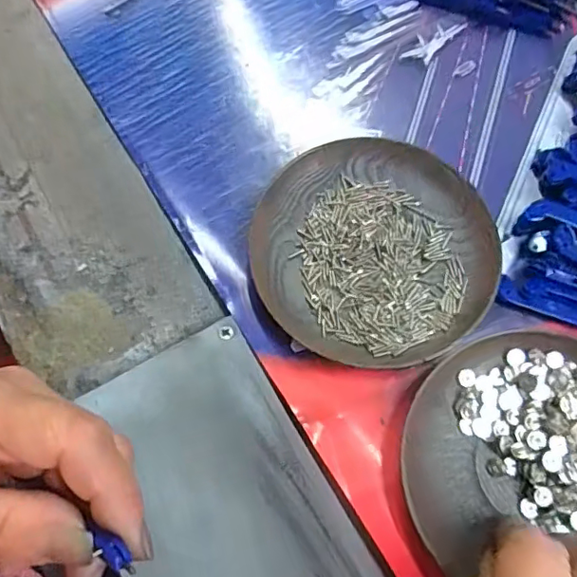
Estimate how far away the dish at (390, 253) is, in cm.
27.4
